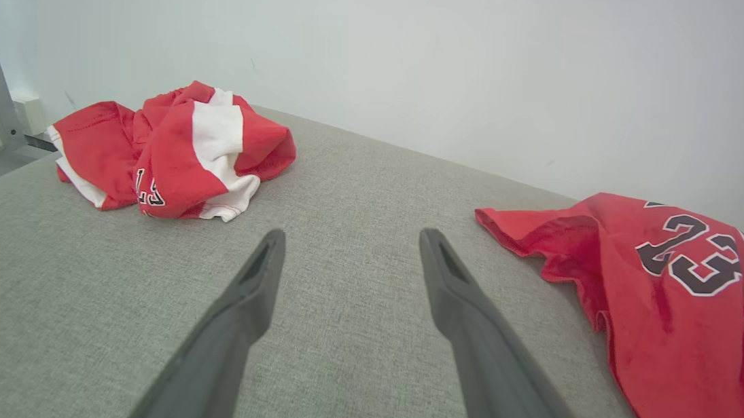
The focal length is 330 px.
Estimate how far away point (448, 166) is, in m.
0.439
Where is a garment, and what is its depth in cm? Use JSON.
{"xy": [177, 157], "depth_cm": 23.7}
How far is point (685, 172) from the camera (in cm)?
55.9
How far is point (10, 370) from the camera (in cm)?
15.9
